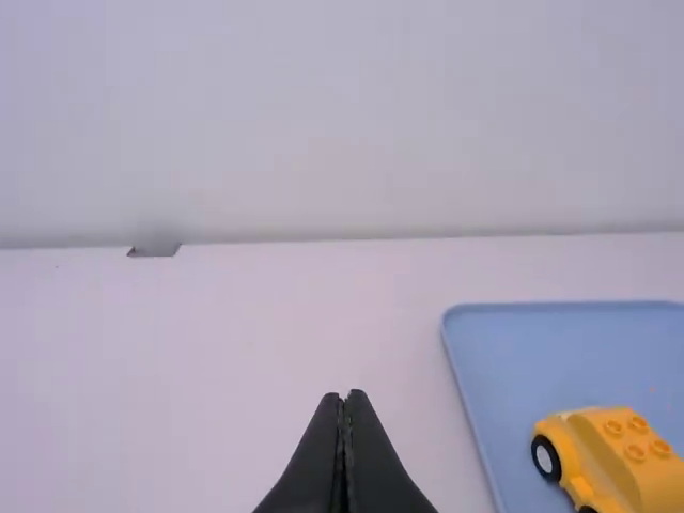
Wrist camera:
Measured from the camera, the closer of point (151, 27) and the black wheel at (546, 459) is the black wheel at (546, 459).
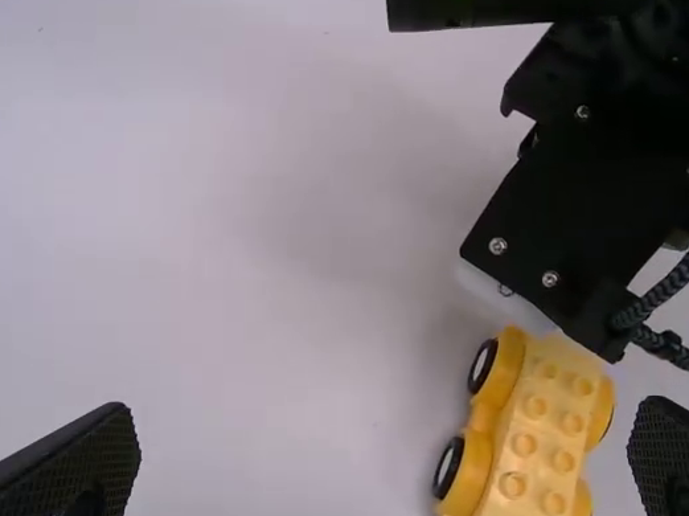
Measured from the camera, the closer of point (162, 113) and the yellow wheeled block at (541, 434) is the yellow wheeled block at (541, 434).
